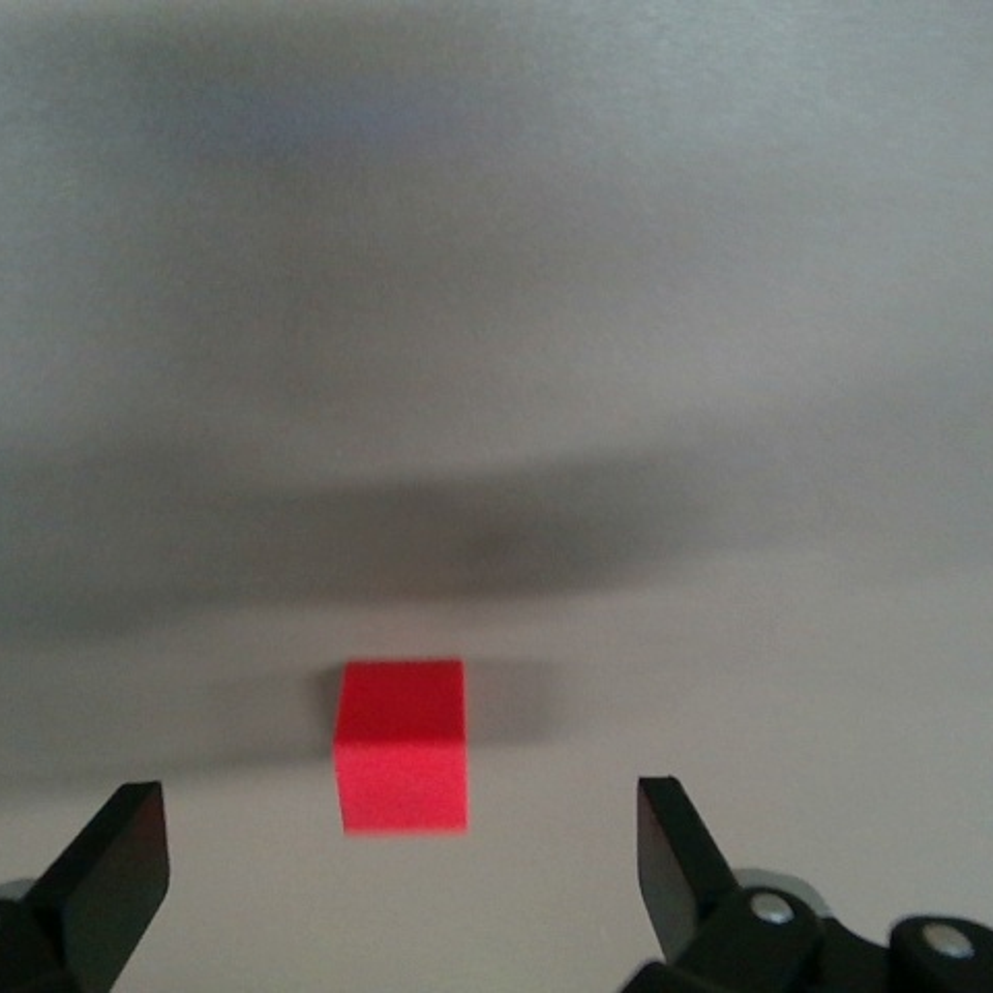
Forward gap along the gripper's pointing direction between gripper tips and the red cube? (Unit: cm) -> 4.7 cm
